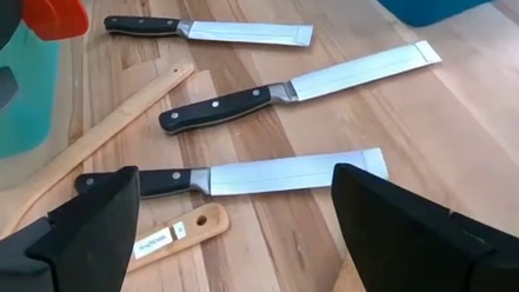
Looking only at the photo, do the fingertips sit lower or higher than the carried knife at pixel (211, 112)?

Lower

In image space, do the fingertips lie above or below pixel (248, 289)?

Above

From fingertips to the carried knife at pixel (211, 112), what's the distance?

Around 0.216 meters

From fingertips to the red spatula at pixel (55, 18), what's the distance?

Around 0.295 meters

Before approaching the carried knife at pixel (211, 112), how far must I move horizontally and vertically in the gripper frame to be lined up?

Left 0.007 meters, then down 0.058 meters

